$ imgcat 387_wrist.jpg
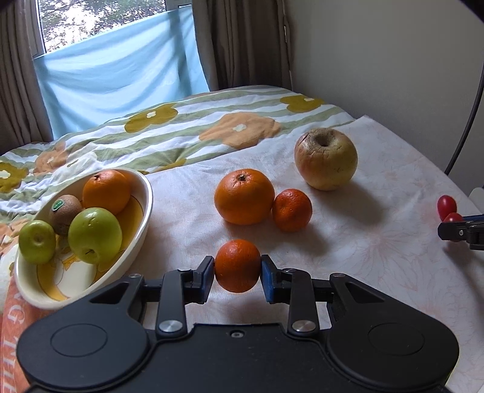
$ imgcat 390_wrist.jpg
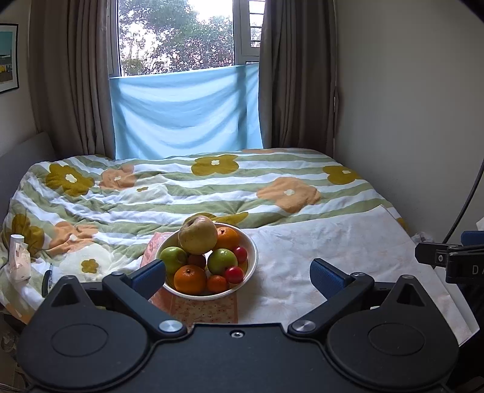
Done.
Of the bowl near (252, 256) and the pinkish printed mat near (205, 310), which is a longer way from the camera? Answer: the bowl
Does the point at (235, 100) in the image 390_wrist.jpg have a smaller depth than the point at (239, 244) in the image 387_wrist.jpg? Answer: nope
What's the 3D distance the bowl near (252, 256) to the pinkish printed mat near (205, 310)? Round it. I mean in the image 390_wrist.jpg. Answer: roughly 0.13 metres
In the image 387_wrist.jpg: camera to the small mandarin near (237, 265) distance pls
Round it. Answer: roughly 0.13 metres
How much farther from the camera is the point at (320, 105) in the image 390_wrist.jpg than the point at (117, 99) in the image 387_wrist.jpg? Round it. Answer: 0.25 metres
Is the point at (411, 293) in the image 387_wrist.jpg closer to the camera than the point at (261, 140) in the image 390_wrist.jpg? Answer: yep
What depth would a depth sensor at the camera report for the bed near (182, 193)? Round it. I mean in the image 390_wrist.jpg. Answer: roughly 1.05 metres
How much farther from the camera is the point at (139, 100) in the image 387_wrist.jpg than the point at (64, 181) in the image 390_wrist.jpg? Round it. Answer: 0.30 metres
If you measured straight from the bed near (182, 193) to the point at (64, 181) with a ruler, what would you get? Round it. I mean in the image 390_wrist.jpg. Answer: roughly 0.69 metres
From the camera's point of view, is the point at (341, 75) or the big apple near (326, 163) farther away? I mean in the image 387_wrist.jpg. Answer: the point at (341, 75)
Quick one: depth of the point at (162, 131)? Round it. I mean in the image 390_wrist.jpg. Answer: roughly 1.55 metres
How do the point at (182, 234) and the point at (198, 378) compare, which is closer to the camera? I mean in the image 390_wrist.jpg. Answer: the point at (198, 378)
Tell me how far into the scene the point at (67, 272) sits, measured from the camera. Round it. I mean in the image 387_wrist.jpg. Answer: roughly 0.19 metres
